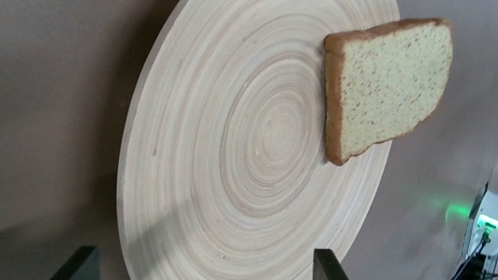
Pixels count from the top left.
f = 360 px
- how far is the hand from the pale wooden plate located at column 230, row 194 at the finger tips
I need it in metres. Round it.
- about 0.09 metres
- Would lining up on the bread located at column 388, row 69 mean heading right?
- yes
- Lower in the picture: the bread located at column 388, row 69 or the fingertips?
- the fingertips
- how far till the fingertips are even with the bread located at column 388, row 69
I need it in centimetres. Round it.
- about 15 centimetres
